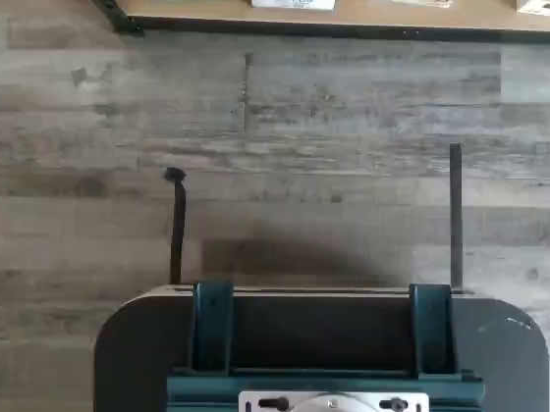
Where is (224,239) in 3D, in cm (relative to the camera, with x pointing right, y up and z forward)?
(-8.5, -5.7, 99.0)

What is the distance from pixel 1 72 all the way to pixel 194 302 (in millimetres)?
627

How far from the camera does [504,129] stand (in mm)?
979

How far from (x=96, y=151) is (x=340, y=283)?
0.463m

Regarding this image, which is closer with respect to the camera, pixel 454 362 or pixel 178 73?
pixel 454 362

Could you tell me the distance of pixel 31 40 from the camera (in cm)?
100.4

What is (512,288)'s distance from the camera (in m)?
0.978

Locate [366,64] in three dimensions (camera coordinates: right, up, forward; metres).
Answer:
(0.153, 0.236, 0.986)

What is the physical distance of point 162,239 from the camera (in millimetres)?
994

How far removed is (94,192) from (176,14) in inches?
12.68

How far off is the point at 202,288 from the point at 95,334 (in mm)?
445

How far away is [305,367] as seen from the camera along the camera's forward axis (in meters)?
0.654

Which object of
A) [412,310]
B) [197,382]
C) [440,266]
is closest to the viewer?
[197,382]

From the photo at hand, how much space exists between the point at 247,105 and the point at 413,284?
18.67 inches

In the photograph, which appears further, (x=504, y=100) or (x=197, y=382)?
(x=504, y=100)

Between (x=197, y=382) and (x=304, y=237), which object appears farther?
(x=304, y=237)

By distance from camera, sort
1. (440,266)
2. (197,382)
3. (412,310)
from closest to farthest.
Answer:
1. (197,382)
2. (412,310)
3. (440,266)

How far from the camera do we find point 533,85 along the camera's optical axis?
0.981 m

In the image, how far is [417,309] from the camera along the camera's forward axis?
631 millimetres

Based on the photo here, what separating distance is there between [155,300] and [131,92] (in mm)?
466

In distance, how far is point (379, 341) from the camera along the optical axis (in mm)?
651

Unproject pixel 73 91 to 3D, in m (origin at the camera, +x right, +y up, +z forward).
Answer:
(-0.338, 0.192, 1.000)

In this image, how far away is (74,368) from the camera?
99.5cm
